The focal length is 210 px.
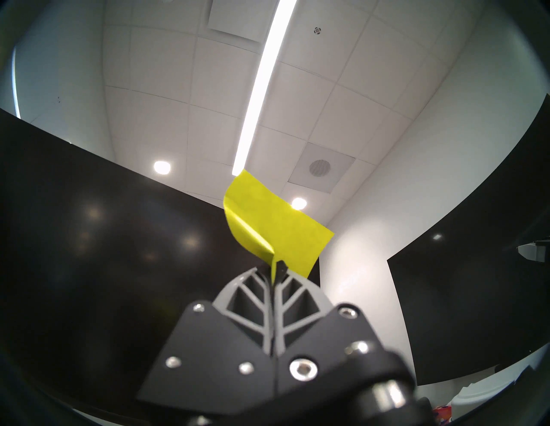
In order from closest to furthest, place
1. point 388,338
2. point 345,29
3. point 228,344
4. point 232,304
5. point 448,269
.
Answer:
point 228,344 → point 232,304 → point 448,269 → point 345,29 → point 388,338

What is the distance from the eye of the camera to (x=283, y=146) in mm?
2207

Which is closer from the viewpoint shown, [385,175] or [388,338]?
[388,338]

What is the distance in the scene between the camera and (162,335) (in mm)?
249

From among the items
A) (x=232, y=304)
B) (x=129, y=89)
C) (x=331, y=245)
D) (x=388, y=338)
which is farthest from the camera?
(x=331, y=245)

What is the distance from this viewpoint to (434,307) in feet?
3.784

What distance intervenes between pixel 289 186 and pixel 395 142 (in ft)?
4.243

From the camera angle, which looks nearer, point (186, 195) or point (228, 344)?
point (228, 344)

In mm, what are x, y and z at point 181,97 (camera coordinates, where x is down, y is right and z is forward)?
(-1075, -870, 1841)

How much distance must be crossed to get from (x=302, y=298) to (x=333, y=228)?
299.7 cm

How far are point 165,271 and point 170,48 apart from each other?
79.73 inches

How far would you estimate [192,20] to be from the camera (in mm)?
1353

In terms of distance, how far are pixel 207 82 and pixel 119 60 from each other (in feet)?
2.879

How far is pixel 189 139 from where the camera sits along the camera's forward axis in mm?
2191

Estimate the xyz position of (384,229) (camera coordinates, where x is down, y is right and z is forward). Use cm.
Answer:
(17.4, 108.3, 197.8)

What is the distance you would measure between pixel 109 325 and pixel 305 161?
7.589ft

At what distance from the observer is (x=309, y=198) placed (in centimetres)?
278.2

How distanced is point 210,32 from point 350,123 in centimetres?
146.8

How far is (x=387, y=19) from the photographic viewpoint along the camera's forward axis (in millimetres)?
1262

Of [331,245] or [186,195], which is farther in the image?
[331,245]

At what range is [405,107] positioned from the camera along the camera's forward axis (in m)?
1.790

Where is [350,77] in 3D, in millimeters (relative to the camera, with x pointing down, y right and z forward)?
(-1145, 655, 1648)

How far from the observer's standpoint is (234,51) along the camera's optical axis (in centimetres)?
154.5
